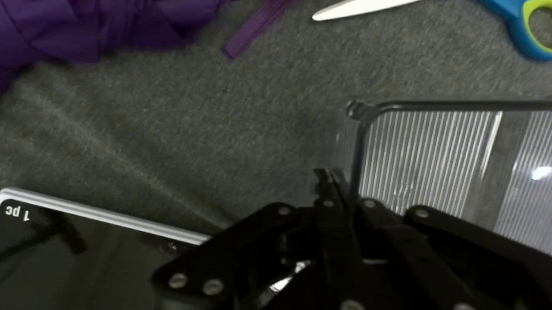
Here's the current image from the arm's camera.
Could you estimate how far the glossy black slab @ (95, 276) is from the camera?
197 millimeters
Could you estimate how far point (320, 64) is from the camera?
211 millimeters
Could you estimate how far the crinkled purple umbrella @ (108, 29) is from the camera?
162 millimeters
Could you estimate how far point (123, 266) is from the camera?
197 millimeters
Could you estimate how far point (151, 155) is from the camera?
208 millimeters
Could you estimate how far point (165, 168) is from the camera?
210 millimeters
